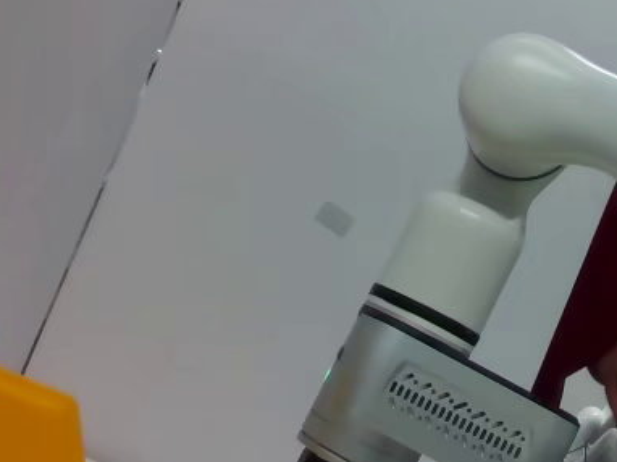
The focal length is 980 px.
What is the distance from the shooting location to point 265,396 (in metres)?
0.827

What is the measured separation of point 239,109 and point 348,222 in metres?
0.136

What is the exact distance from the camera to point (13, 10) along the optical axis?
0.859 m

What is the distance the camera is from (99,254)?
858 mm

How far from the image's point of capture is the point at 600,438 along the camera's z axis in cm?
189.4

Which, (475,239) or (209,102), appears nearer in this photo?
(475,239)

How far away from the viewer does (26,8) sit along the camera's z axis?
0.857 m

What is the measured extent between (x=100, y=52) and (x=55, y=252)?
17.5 centimetres

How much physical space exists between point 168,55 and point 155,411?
30.4 centimetres

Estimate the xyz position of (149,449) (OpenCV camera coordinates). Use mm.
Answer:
(-133, 184, 839)

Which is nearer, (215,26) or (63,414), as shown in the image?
(63,414)

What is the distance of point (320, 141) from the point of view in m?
0.838

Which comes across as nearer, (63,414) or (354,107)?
(63,414)

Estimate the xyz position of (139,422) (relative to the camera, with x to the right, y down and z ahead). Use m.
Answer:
(-0.141, 0.161, 0.842)

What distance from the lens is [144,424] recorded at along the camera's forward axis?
0.841 m

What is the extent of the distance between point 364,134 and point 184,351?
0.781 feet

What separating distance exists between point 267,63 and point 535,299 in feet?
0.997

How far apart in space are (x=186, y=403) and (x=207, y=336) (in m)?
0.058

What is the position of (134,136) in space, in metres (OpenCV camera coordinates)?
(-0.149, -0.081, 0.860)

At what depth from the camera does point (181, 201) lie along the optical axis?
2.793 ft

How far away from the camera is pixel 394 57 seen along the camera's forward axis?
0.837 m
